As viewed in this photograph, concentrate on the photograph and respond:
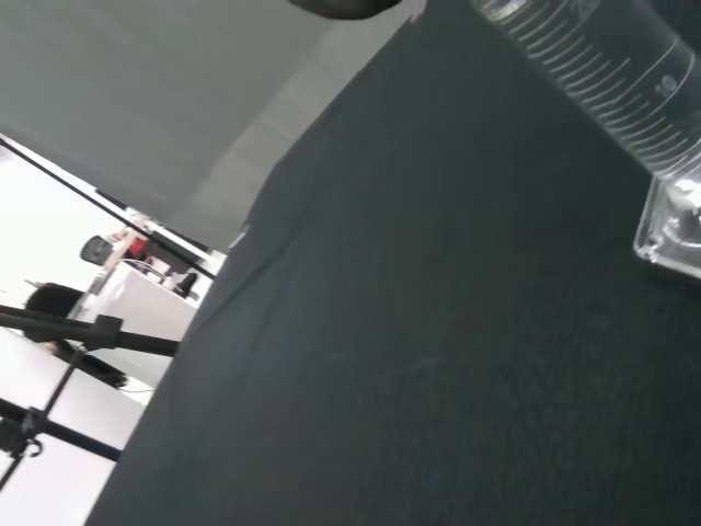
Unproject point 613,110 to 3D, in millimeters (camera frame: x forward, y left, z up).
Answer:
(161, -62, 37)

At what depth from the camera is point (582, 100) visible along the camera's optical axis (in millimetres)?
165

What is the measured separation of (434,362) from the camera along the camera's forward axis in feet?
0.863

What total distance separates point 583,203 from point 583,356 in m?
0.070

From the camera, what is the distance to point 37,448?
82.9cm

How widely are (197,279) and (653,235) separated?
11.331 feet

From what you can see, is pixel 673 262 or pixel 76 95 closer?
pixel 673 262

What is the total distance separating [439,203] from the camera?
0.355m

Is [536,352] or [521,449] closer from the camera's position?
[521,449]

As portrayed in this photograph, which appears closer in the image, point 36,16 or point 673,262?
point 673,262

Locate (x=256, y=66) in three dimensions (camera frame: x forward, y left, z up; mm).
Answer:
(1790, 257, 528)

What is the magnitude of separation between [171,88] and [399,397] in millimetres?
1721

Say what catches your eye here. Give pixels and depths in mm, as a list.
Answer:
- cylinder (613, 88): 157 mm

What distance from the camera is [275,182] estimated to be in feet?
2.842

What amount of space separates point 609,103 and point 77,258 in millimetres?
6583

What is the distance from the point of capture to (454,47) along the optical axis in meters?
0.521

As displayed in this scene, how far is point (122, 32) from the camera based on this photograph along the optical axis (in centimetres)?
170.8

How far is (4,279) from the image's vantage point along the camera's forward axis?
5.883 metres
